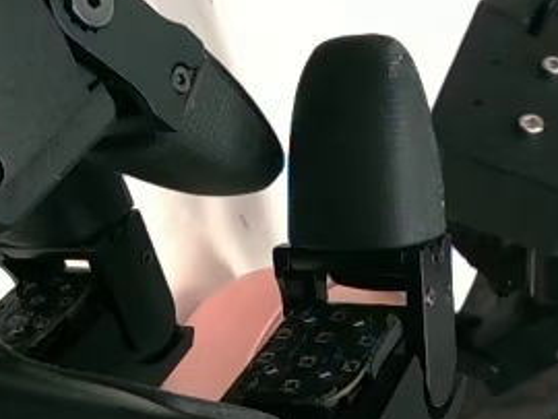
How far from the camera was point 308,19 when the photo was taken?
0.448 m

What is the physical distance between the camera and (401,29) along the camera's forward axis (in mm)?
559

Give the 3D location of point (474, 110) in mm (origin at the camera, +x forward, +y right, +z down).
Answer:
(205, 50, -25)

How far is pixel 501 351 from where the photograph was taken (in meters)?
0.326

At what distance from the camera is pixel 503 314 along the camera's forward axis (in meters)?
0.327

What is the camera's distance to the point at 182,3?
0.356 meters

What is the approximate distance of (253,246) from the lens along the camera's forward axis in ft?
1.410

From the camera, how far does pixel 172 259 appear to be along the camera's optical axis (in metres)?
0.370

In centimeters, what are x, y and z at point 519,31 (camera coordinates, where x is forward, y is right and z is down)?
(22.1, 6.6, -4.8)

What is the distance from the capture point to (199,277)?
15.37 inches

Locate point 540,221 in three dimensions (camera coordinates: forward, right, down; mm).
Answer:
(201, 66, 3)

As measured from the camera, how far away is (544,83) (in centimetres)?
21.0
